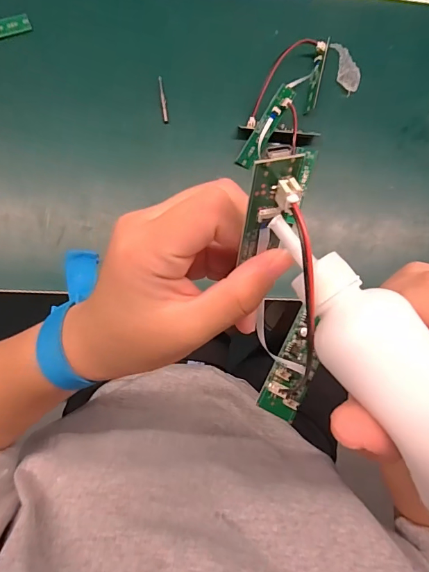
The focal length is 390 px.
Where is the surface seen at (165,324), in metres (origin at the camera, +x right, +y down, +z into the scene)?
(-0.021, 0.016, 0.164)

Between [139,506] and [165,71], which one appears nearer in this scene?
[139,506]

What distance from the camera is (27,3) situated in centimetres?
39.5

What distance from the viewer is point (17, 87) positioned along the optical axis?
0.39 metres

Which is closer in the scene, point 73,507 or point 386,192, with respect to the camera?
point 73,507

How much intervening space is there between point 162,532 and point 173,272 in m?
0.16

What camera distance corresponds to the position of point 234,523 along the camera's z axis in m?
0.25

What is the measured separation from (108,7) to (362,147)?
0.999 ft

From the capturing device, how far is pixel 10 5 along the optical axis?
1.291 feet

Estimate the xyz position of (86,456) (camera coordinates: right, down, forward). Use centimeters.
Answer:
(-8.8, 11.7, 26.5)

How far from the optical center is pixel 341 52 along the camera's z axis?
16.71 inches

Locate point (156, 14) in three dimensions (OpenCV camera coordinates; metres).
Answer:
(-0.061, -0.284, 0.405)

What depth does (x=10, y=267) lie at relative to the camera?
371mm

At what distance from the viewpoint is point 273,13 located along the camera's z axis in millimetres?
424

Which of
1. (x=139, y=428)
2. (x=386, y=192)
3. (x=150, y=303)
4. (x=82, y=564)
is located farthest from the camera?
(x=386, y=192)

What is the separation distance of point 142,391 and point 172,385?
0.107ft

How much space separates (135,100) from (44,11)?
128mm

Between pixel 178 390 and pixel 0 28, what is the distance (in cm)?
41.3

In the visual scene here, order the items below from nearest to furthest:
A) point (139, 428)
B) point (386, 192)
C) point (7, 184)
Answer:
point (139, 428) < point (7, 184) < point (386, 192)

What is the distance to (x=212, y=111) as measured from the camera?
16.07 inches

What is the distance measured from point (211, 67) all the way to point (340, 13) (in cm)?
16.3

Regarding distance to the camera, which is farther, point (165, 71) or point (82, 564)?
point (165, 71)

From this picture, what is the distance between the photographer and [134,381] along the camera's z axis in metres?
0.42
